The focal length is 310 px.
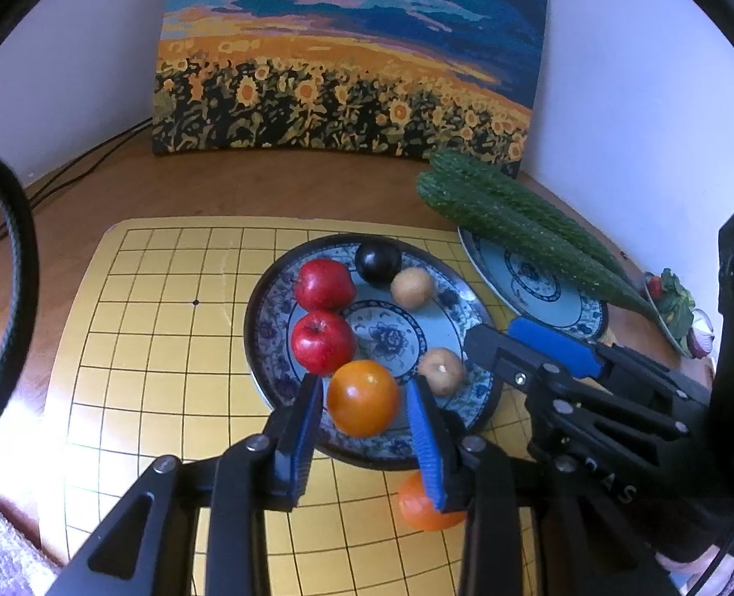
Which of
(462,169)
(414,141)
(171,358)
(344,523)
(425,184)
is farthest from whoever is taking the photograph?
(414,141)

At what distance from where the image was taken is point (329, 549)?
0.102 metres

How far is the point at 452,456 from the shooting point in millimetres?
73

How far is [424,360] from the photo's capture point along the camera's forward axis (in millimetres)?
152

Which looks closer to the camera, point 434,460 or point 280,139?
point 434,460

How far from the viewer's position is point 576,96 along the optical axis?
33.8 cm

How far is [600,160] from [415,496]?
546 millimetres

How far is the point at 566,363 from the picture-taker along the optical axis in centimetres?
13.4

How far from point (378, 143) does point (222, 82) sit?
0.189 m

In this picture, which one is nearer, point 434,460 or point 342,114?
point 434,460

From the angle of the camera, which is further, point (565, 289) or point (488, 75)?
point (488, 75)

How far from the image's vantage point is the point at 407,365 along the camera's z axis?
0.553ft

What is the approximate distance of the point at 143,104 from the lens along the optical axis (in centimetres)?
25.0

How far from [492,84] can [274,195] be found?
32.5cm

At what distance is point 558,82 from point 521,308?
426 millimetres

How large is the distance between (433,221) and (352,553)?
0.262 meters

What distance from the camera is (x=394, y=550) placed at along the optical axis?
10.8 centimetres

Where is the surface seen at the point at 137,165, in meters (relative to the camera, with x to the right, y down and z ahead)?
(-0.234, -0.137, 0.234)

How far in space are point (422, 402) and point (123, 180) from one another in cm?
31.6

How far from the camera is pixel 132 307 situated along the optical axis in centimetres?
14.7

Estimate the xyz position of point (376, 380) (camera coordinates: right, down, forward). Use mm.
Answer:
(4, 33, 120)

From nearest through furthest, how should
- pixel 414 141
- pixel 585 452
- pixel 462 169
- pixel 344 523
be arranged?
pixel 585 452, pixel 344 523, pixel 462 169, pixel 414 141

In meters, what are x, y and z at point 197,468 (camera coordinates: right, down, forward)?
(-0.048, 0.048, 0.069)
